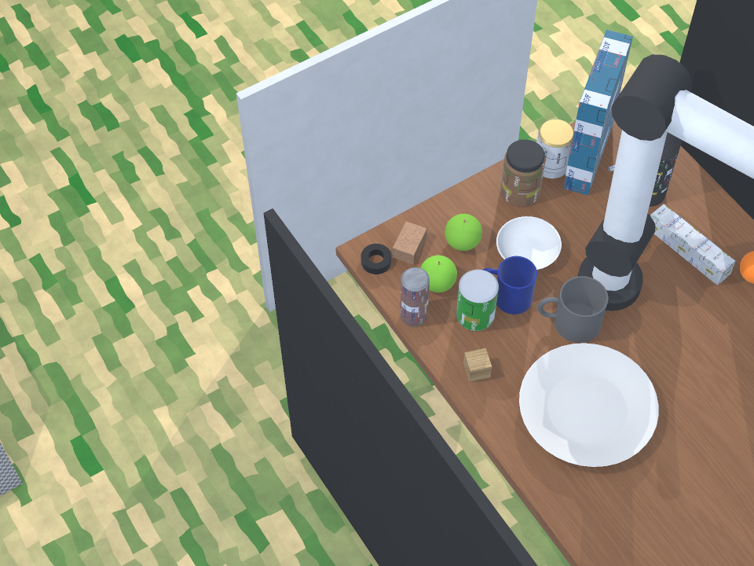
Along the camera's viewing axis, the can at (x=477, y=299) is 2.45 m out.
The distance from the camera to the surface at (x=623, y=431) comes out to 2.42 m.
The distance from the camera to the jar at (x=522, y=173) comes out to 2.61 m.
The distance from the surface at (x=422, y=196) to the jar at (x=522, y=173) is 0.81 m.
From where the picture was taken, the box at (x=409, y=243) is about 2.61 m away.
